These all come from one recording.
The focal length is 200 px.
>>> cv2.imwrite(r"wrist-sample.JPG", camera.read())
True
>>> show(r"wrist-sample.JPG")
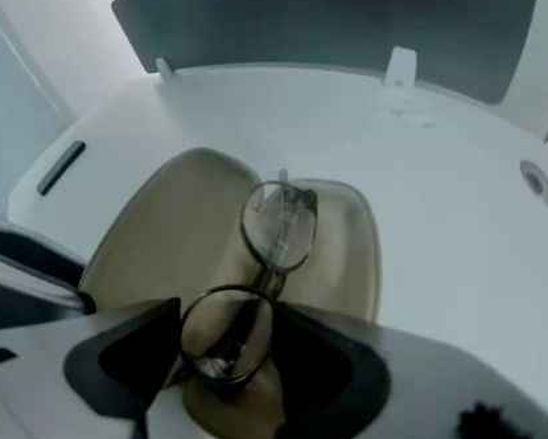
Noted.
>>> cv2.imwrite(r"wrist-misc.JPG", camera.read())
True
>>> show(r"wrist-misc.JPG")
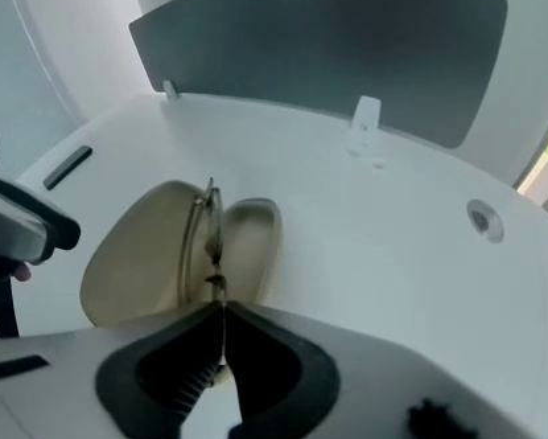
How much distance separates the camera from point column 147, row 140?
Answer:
0.34 meters
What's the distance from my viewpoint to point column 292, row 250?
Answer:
0.20 meters
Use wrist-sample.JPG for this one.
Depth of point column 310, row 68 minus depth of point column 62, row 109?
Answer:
-0.10 meters
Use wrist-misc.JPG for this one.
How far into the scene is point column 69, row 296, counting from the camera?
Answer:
0.16 meters
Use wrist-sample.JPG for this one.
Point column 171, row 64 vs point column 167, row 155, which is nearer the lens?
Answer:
Point column 167, row 155
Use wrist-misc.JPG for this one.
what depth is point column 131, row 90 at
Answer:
0.61 meters
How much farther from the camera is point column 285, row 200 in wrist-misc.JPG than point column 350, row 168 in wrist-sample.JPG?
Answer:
0.06 meters
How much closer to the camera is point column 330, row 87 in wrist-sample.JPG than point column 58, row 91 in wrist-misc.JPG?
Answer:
0.11 meters
